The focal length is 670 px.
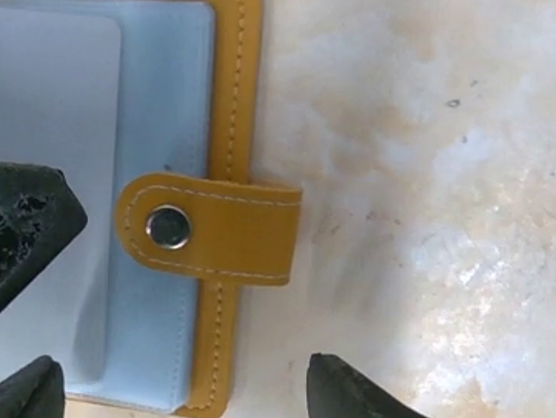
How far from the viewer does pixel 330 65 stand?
151 mm

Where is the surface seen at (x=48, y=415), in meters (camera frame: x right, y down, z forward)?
(-0.049, 0.044, 0.135)

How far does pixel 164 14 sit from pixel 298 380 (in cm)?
9.2

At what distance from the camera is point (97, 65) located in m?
0.15

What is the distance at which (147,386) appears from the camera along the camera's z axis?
0.519 feet

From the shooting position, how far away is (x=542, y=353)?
0.16 meters

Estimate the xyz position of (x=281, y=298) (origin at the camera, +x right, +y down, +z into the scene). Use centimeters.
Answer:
(0.0, 2.2, 16.1)

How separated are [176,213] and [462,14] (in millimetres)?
73

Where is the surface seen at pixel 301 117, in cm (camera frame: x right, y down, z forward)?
(0.5, -2.0, 15.3)

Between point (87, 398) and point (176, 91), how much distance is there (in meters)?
0.08

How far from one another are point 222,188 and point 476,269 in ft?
0.20

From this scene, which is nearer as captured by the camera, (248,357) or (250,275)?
(250,275)

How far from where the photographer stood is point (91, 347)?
0.16 meters

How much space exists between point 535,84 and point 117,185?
0.09 m

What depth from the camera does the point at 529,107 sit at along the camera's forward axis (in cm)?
15.0

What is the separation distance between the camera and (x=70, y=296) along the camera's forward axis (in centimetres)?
15.5

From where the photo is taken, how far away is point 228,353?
16.1cm

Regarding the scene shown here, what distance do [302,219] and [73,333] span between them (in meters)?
0.06

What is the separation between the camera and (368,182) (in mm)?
155
